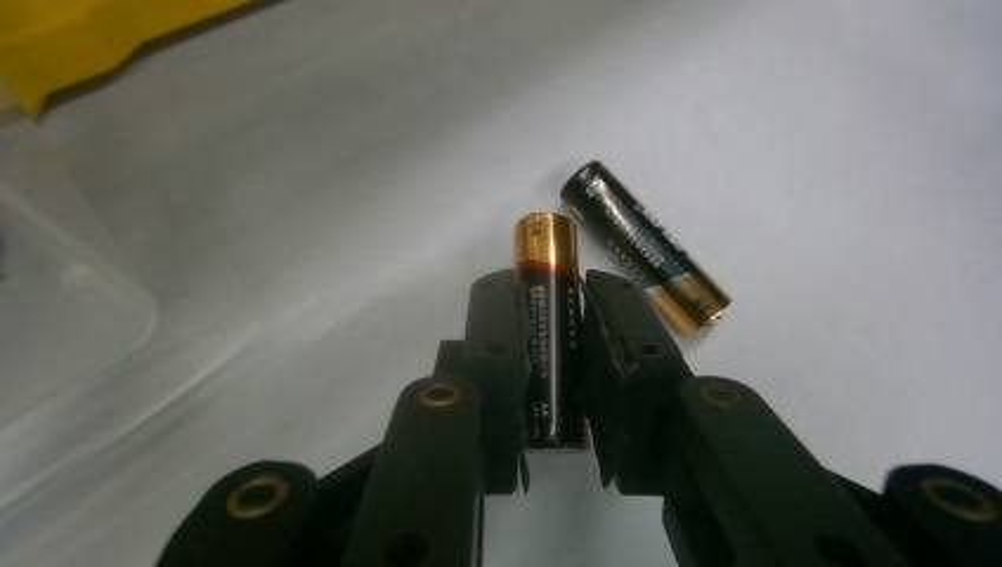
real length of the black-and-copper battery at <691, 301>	0.050 meters
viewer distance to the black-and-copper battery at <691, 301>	0.124 meters
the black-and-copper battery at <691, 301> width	0.012 meters
